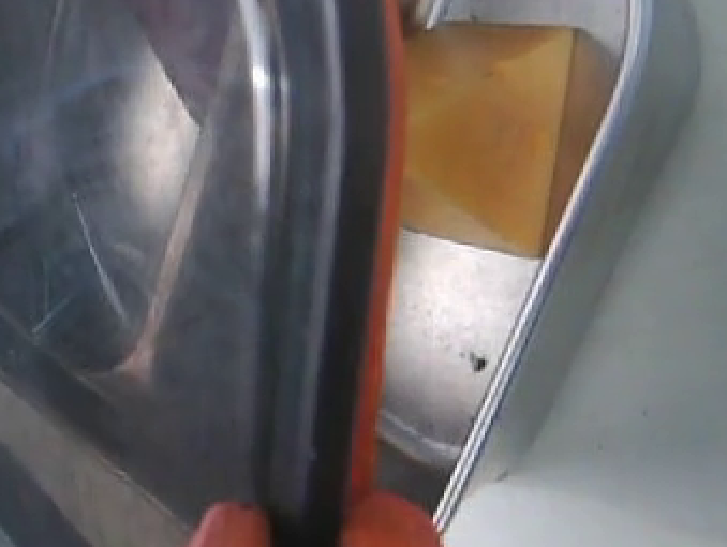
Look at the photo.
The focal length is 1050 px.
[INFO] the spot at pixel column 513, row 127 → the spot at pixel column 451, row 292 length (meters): 0.04
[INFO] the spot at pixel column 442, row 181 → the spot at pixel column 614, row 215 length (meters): 0.04
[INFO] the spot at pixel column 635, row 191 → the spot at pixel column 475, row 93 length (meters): 0.04
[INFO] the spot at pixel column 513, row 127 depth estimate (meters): 0.23
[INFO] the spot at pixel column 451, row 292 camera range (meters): 0.25
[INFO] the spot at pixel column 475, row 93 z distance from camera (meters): 0.23
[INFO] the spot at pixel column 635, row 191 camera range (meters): 0.22
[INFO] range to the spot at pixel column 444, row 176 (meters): 0.24
